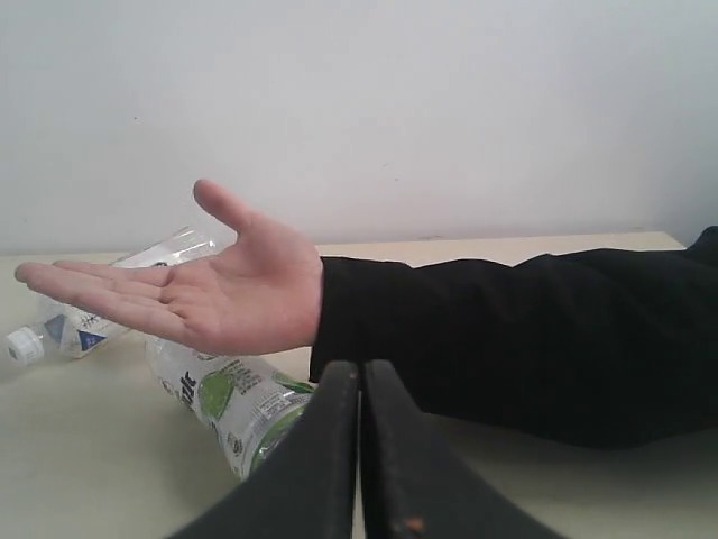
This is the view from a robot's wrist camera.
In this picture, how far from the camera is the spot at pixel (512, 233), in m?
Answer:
Roughly 0.715 m.
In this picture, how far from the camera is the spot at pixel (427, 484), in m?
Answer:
Roughly 0.072 m.
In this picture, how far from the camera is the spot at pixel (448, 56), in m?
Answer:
Roughly 0.589 m.
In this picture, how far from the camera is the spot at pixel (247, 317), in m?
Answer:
Roughly 0.288 m.
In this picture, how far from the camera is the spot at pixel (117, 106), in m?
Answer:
Roughly 0.599 m.
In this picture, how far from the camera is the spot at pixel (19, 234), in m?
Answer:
Roughly 0.670 m.
